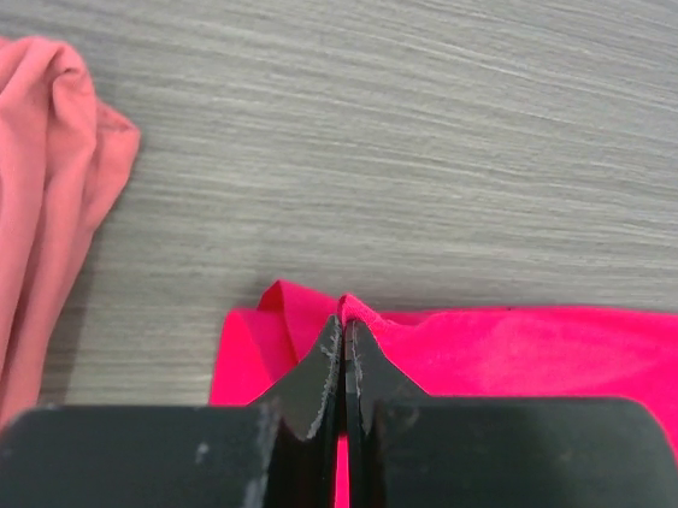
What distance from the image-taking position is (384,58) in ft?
0.85

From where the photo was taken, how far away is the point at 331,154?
0.24 meters

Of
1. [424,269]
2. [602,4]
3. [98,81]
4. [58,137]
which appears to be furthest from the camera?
[602,4]

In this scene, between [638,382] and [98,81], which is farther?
[638,382]

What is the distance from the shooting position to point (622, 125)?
30.7cm

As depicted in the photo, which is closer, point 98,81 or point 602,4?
point 98,81

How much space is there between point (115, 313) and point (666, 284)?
12.96 inches

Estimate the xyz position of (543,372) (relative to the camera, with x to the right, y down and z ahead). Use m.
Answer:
(0.116, 0.067, 0.261)

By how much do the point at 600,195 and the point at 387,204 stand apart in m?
0.15

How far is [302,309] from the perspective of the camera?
219mm

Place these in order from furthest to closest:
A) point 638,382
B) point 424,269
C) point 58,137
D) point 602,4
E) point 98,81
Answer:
point 602,4
point 638,382
point 424,269
point 98,81
point 58,137

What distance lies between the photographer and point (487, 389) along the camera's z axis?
24.8cm

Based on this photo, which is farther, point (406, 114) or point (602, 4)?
point (602, 4)

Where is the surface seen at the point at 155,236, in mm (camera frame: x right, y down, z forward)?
(-82, -8, 214)

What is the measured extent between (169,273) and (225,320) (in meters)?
0.03

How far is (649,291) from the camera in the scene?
298mm

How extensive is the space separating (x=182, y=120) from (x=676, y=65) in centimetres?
33.9

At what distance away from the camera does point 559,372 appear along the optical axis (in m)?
0.26

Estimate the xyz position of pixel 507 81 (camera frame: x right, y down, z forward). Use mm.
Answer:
(102, -104, 283)

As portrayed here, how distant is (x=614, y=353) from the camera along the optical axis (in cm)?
27.7

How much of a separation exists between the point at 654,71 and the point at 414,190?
8.39 inches

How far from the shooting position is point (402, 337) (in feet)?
0.74
